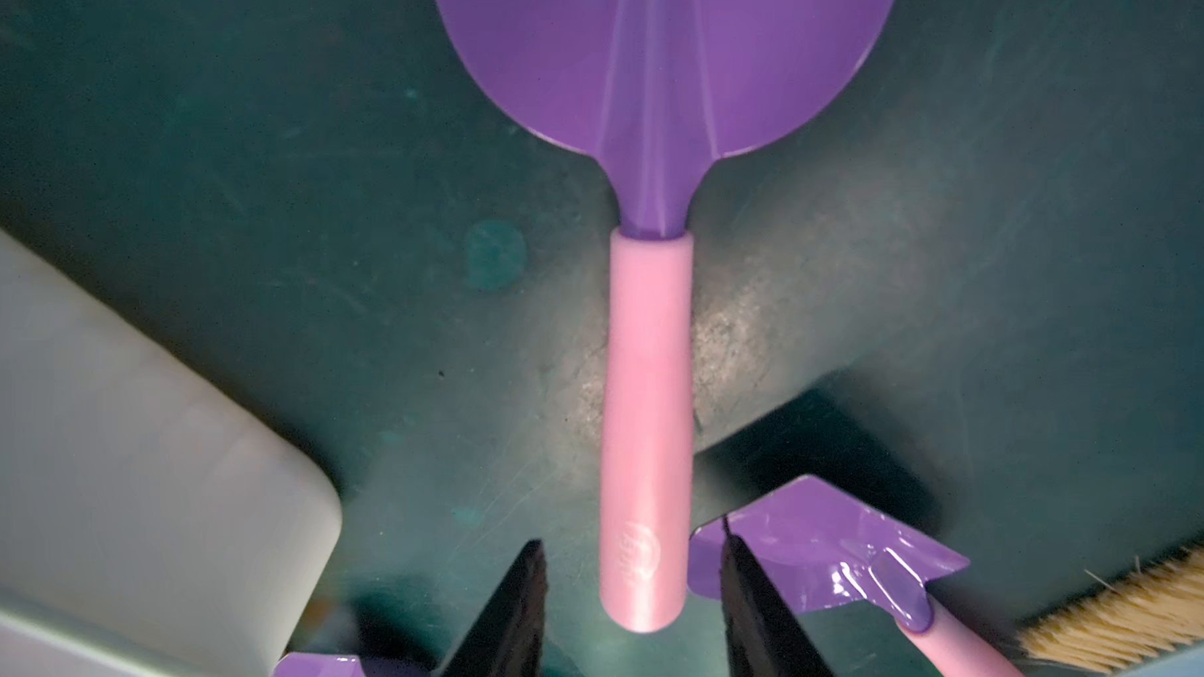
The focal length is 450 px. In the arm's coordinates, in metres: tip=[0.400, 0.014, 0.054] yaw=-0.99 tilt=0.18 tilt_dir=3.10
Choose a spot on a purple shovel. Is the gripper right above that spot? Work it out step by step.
Purple shovel: at (657, 49)
Going straight down, the gripper lands at: (633, 517)
Offset right in the image ~ 0.000 m
Offset up in the image ~ 0.088 m
Image right, in the arm's axes = (cos(yaw), sin(yaw)) = (cos(-0.99), sin(-0.99)) = (0.549, -0.836)
Image up, in the arm's axes = (-sin(yaw), cos(yaw)) = (0.836, 0.549)
Move = offset right * image right + offset up * image up = 0.000 * (0.549, -0.836) + 0.088 * (0.836, 0.549) = (0.074, 0.048) m
Target = tip + move = (0.400, 0.014) + (0.074, 0.048) = (0.474, 0.062) m
Distance to move = sqrt(0.074**2 + 0.048**2) = 0.088 m
Lined up (within 0.02 m)? 0.088 >= 0.02, so no
